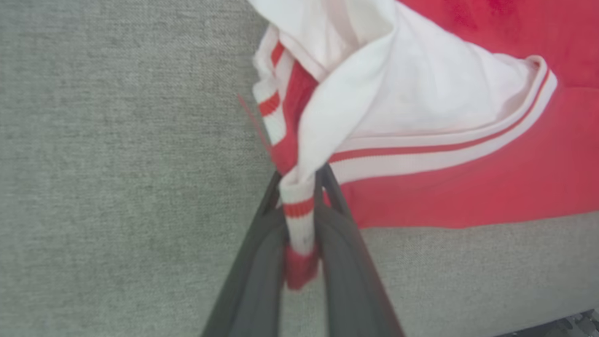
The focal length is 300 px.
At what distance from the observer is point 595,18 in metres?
0.153

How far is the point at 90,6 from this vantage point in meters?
0.114

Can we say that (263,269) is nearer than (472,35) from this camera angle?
Yes

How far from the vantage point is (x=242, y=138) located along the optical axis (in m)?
0.128

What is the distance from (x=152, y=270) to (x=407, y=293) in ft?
0.401

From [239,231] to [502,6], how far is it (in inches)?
6.73

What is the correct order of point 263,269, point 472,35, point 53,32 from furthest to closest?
point 472,35, point 53,32, point 263,269

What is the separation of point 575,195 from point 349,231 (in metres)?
0.178

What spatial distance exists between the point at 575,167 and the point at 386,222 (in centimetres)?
12.2

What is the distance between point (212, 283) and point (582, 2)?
9.67 inches

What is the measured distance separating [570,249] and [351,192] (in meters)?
0.154

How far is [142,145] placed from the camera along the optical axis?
0.402 ft

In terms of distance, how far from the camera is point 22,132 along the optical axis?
0.377ft

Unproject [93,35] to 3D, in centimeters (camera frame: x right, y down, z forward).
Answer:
(-8.0, -5.1, 11.5)

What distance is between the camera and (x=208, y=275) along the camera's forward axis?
137 mm

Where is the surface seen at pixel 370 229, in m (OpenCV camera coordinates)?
(0.035, 0.030, 0.149)

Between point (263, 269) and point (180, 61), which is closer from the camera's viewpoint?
point (263, 269)

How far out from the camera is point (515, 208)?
0.162m

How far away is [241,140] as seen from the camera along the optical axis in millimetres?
128

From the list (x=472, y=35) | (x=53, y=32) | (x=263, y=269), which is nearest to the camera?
(x=263, y=269)

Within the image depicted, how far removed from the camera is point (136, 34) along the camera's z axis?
0.386 feet

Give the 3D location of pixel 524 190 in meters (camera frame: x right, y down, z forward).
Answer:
(0.126, 0.012, 0.161)

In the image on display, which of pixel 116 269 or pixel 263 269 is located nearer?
pixel 263 269
